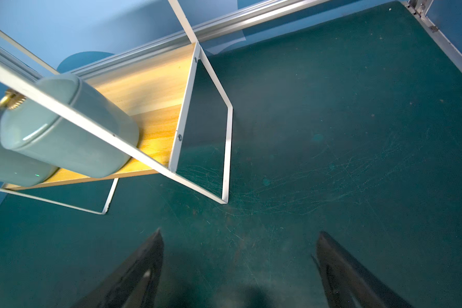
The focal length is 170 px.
the grey-blue tea canister at (35, 132) side-to-side offset - 16.4 cm to the left
fingertip plane to the grey-blue tea canister at (35, 132) - 6.7 cm
vertical aim offset for the grey-blue tea canister at (35, 132), gripper frame - 3.5 cm up
